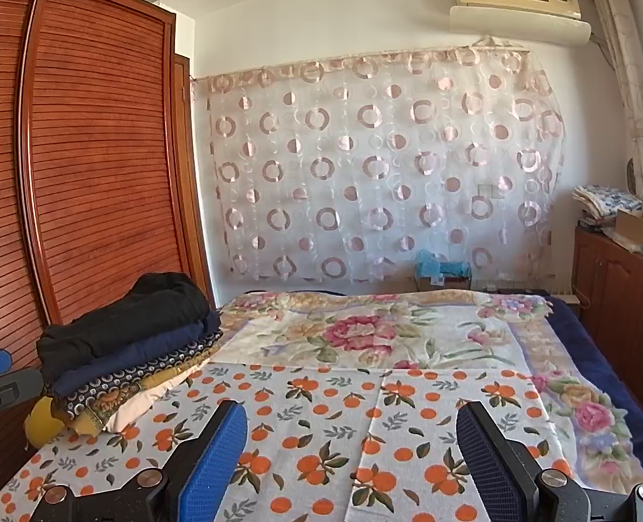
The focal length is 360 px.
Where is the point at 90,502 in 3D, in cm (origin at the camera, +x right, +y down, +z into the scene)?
(-6.0, 5.6, 6.1)

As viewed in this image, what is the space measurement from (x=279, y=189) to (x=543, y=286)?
67.33 inches

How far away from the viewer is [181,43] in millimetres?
1942

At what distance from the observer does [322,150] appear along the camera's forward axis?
6.834 feet

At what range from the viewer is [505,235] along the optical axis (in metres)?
1.893

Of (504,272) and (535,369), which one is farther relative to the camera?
(504,272)

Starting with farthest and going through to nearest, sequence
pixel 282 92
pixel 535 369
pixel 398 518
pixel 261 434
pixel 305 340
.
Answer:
pixel 282 92, pixel 305 340, pixel 535 369, pixel 261 434, pixel 398 518

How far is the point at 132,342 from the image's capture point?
0.460m

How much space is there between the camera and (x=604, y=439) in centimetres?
51.4

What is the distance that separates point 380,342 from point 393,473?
32.12 inches

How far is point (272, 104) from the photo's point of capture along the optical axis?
81.87 inches

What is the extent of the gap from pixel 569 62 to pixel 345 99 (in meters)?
1.409

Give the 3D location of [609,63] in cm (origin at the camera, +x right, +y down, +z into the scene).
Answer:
(170.1, -134.4, 144.3)

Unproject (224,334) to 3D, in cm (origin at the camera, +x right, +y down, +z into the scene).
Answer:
(-34.2, 24.6, 121.2)

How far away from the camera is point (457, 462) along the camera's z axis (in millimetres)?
300

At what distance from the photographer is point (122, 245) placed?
1.085m

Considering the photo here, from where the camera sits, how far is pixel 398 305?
137.3cm

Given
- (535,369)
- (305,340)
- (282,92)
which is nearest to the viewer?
(535,369)

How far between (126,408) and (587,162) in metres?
2.364

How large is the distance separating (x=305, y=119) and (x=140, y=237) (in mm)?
1278

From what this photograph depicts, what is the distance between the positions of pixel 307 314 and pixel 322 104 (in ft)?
4.297

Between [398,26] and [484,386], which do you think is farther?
[398,26]

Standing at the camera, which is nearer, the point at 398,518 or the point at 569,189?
the point at 398,518
